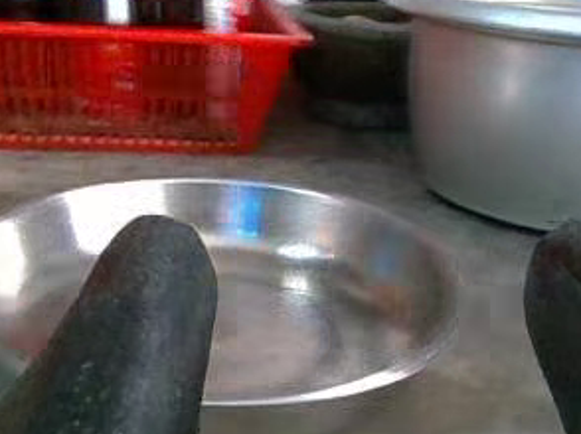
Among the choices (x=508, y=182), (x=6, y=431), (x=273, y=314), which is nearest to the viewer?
(x=6, y=431)

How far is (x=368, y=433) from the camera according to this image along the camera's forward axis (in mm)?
268

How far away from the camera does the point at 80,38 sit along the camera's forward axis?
472mm

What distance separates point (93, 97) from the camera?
1.648 ft

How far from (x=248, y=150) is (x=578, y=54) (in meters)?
0.234

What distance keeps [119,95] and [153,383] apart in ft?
1.488

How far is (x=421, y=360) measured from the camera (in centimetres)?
25.2

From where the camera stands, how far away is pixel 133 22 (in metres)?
0.516

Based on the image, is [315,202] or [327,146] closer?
[315,202]

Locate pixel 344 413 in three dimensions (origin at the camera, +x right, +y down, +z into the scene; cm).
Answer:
(1.7, 6.0, 24.8)

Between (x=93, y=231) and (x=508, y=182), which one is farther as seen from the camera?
(x=508, y=182)

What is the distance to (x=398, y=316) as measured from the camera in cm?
31.2

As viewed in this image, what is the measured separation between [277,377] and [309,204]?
85 mm

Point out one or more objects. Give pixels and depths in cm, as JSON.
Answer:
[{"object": "bowl", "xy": [311, 306], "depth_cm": 32.8}]

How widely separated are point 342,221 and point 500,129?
13.1 cm

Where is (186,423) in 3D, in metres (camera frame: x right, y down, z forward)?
(-0.010, 0.020, 0.078)

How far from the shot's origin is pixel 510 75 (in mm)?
403

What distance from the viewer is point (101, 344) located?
71mm
